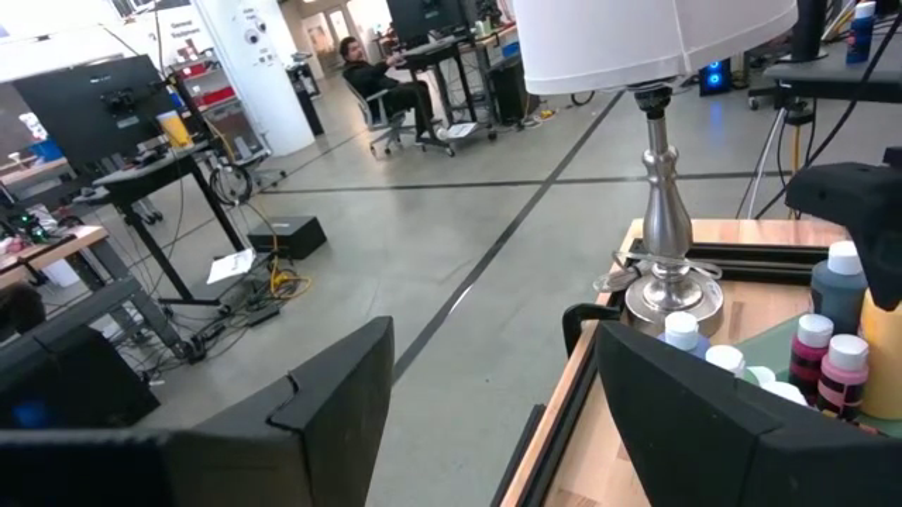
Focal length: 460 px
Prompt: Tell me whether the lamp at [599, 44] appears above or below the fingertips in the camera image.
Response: The lamp at [599, 44] appears above the fingertips in the camera image.

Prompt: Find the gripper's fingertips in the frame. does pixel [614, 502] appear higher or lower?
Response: Pixel [614, 502] is lower in the frame.

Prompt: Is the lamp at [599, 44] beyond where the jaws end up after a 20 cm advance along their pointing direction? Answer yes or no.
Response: yes

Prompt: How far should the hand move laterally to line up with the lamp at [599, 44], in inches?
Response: Around 4.5 in to the right.

